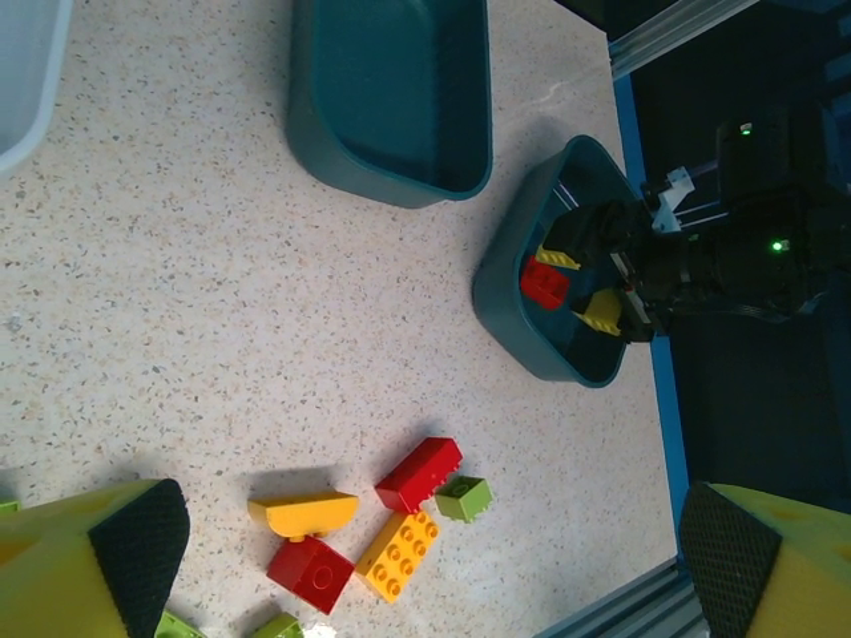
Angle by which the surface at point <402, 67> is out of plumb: 89°
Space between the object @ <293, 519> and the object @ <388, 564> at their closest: 4.2 cm
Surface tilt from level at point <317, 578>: 2°
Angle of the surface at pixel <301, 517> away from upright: 89°
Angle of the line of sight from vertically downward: 40°
